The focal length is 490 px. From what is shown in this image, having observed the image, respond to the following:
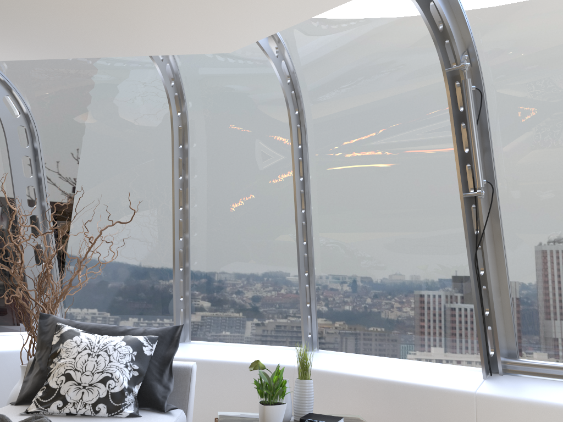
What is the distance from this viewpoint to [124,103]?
4.69m

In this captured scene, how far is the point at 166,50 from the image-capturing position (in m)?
3.53

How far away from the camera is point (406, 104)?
3876 mm

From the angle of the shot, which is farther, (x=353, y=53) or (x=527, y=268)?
(x=353, y=53)

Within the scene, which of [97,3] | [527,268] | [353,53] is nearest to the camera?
[97,3]

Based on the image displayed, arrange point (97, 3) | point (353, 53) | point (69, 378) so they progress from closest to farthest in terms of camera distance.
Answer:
point (69, 378) < point (97, 3) < point (353, 53)

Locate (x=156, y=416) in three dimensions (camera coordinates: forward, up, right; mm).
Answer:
(2904, -1226, -742)

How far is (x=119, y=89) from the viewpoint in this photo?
15.1 ft

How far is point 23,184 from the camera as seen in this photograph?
4.84 m

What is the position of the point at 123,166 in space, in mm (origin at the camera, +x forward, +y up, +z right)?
(4854, 446, -1568)

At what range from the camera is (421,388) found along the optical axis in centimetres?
346

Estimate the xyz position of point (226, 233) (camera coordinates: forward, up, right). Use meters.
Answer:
(4.77, -0.22, -0.53)

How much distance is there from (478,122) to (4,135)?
4244 millimetres

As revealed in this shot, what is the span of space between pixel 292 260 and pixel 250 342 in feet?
3.07

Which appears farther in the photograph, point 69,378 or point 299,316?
point 299,316

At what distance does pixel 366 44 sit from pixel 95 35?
198 centimetres

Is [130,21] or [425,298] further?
[425,298]

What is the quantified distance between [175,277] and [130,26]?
229 cm

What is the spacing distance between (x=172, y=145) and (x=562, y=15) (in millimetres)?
3154

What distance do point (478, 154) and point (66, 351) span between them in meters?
2.92

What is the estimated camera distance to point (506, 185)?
3478 mm

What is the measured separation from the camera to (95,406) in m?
2.76

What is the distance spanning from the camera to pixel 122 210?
490cm
